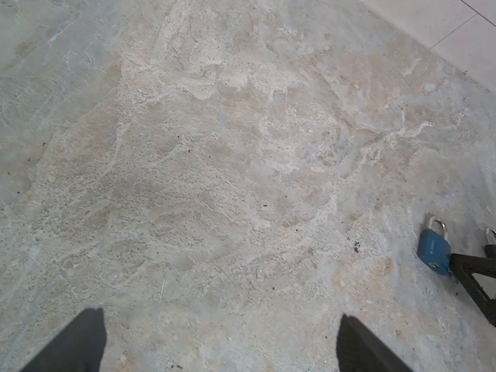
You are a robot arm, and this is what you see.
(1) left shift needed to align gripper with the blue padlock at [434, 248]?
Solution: No.
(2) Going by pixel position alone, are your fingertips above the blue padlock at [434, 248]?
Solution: No.
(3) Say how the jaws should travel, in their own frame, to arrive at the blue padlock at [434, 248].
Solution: Right by 25.2 cm; down by 17.1 cm; forward by 20.6 cm.
